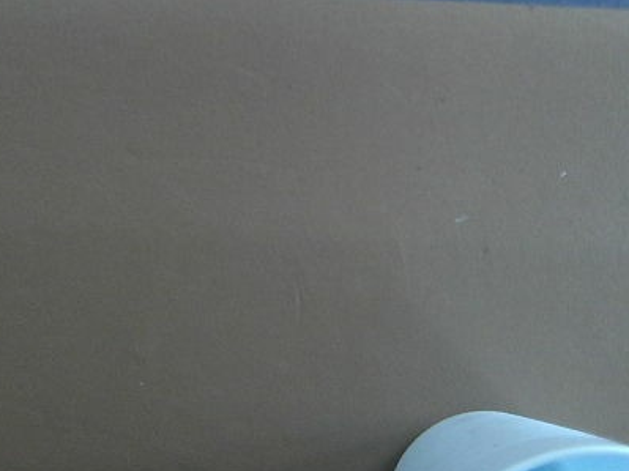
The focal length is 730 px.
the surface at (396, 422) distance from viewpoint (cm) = 22.1
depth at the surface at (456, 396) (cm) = 22.2
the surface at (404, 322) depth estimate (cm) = 22.3
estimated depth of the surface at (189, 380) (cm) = 21.9
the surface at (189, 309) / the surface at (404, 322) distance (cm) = 6.5
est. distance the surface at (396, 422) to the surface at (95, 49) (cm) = 14.6
